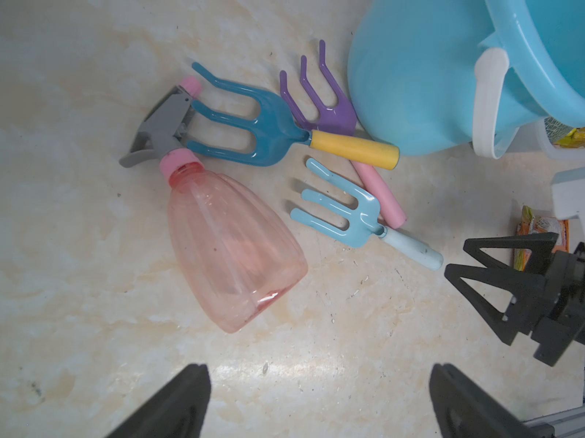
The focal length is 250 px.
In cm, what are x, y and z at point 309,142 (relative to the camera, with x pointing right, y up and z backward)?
(1.9, 7.3, -25.4)

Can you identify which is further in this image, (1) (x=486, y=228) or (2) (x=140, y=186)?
(1) (x=486, y=228)

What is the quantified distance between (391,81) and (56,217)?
0.295 metres

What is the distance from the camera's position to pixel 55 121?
20.5 centimetres

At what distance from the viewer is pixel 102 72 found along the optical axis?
217 mm

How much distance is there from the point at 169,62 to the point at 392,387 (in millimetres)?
414

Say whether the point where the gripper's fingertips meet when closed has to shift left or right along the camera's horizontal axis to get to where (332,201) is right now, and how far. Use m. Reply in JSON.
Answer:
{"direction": "right", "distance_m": 0.039}

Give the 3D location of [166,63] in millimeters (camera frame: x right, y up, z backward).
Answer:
(-110, 129, -234)

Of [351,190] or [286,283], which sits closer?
[286,283]

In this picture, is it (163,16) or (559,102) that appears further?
(163,16)

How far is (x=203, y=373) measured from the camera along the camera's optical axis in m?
0.089

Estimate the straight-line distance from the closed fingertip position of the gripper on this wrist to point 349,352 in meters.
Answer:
0.218

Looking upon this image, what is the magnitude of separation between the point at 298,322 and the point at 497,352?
37.2 centimetres

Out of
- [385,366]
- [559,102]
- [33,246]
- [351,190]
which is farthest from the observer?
[385,366]

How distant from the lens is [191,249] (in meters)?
0.172

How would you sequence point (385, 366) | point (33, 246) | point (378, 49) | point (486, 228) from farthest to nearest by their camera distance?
point (486, 228) > point (385, 366) > point (378, 49) > point (33, 246)

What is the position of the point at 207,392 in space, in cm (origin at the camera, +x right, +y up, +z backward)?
(-3.2, -6.1, -9.2)

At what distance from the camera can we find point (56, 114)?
0.674 ft

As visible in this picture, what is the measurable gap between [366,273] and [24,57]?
349 mm

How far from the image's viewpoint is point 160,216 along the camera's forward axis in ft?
0.735

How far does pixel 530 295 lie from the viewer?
173 mm

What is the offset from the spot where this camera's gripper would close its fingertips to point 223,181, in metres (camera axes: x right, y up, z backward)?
(-0.059, 0.081, -0.100)

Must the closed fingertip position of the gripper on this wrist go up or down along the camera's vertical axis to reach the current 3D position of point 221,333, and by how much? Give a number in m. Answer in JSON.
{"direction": "down", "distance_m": 0.048}

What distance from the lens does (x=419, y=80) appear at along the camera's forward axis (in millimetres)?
200

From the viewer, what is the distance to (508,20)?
0.128 meters

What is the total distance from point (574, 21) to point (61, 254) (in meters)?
0.468

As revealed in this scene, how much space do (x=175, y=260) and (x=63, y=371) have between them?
0.347 ft
